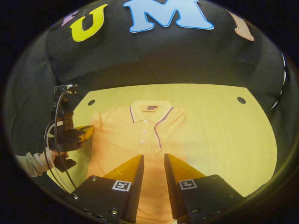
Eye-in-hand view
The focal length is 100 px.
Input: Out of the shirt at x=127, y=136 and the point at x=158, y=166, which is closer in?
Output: the point at x=158, y=166
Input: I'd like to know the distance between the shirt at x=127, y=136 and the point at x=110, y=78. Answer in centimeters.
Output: 45.6 cm
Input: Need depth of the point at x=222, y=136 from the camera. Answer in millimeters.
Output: 261 mm
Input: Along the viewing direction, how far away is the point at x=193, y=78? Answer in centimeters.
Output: 49.3 cm
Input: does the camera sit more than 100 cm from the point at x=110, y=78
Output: nope
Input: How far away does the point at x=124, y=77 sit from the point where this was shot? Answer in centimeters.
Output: 55.4 cm
